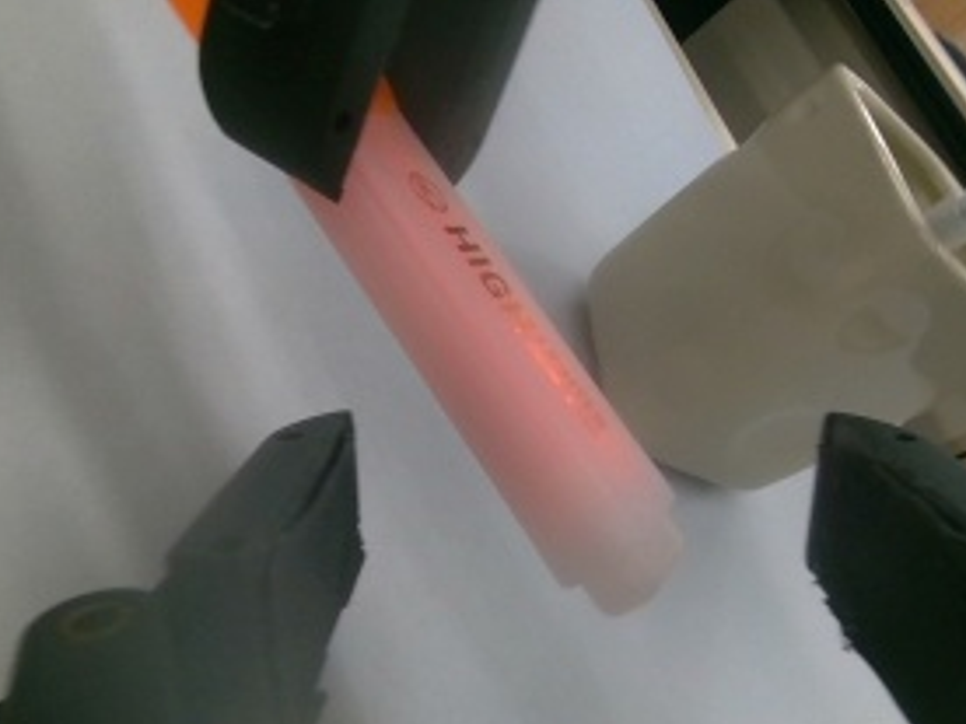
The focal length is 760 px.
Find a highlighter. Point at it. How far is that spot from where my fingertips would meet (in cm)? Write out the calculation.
Where the fingertips would meet: at (577, 459), depth ~ 11.2 cm
Highlighter: at (575, 477), depth ~ 10.0 cm
Ahead = object depth - fingertip depth = 10.0 - 11.2 = -1.2 cm
Right of the fingertips ~ -0.1 cm
Down from the fingertips ~ 0.2 cm
Distance = sqrt(ahead**2 + right**2 + down**2) = sqrt((-1.2)**2 + (-0.1)**2 + 0.2**2) = 1.2 cm
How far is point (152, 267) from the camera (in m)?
0.163
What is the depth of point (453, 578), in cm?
17.6
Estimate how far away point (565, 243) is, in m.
0.284
